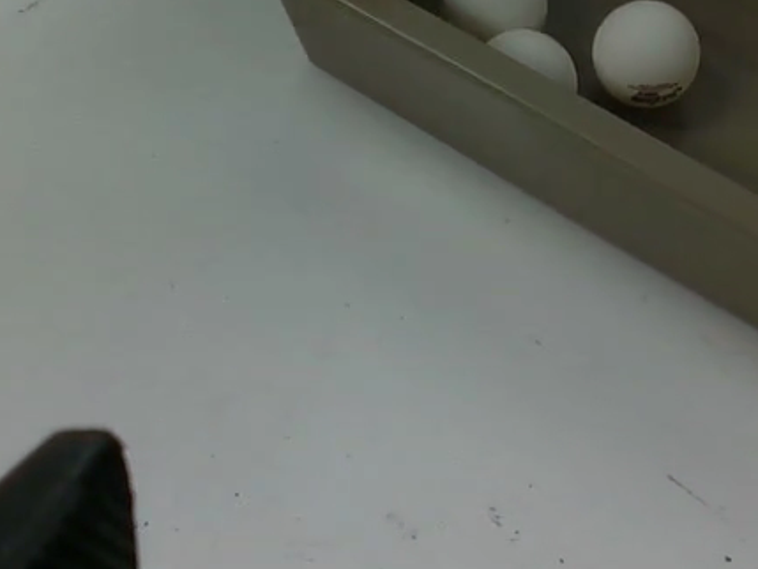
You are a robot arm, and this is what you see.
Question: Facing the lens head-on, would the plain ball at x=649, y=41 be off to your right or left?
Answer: Left

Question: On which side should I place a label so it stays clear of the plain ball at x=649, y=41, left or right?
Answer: Left

